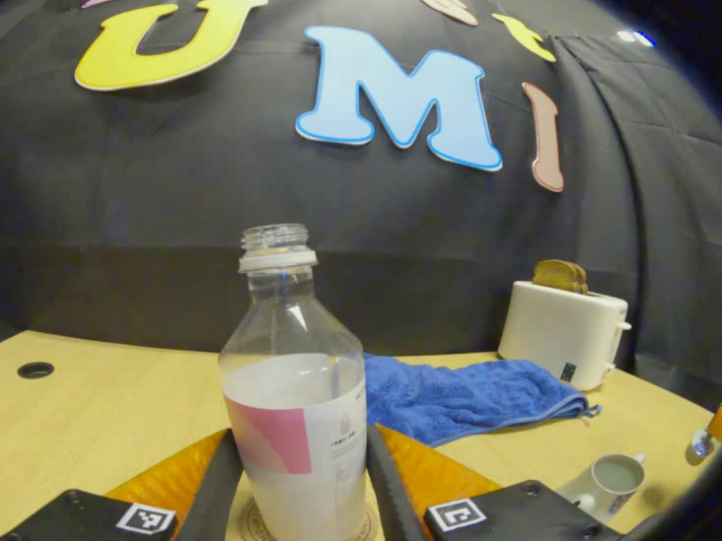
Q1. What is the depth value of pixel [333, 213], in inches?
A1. Around 19.1 in

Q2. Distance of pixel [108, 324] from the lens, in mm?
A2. Around 387 mm

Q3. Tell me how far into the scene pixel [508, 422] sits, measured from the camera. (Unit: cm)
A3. Around 33.1 cm

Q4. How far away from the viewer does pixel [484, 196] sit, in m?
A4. Around 0.583 m

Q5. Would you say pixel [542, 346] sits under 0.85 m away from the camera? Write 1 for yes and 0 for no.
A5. 1

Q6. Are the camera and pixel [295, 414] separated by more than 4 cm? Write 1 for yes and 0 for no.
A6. 1

